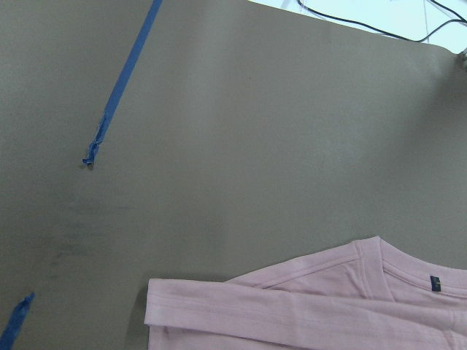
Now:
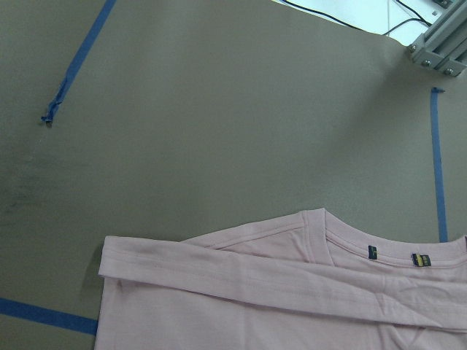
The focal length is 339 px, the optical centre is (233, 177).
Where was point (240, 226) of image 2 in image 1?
[289, 262]
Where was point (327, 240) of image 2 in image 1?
[384, 272]
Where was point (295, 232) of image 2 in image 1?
[350, 265]
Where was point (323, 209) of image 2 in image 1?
[378, 238]
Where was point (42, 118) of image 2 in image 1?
[83, 160]
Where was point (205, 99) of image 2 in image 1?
[242, 127]
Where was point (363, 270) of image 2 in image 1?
[427, 304]
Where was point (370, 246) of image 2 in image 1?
[432, 277]
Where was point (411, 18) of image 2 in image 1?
[451, 19]
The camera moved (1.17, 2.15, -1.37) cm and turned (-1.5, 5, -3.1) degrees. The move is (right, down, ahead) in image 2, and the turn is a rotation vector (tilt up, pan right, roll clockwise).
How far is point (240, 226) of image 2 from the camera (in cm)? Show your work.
Match in image 1: (289, 262)
Lens distortion: small
Corrected for the turn = (289, 262) rotated by (1.5, -5, 3.1) degrees = (254, 254)
Disparity in y = 254 - 226 = 28 px
Pixels from centre = 254 - 177 = 77 px
Depth = (focal length * move down - pixels from centre * move ahead) / disparity = (339 * 2.15 - 77 * (-1.37)) / 28 = (728.85 - (-105.49)) / 28 = 834.34 / 28 = 29.8 cm
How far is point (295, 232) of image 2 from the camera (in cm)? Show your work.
Match in image 1: (350, 265)
Lens distortion: small
Corrected for the turn = (350, 265) rotated by (1.5, -5, 3.1) degrees = (313, 259)
Disparity in y = 259 - 232 = 27 px
Pixels from centre = 259 - 177 = 82 px
Depth = (focal length * move down - pixels from centre * move ahead) / disparity = (339 * 2.15 - 82 * (-1.37)) / 27 = (728.85 - (-112.34)) / 27 = 841.19 / 27 = 31.2 cm
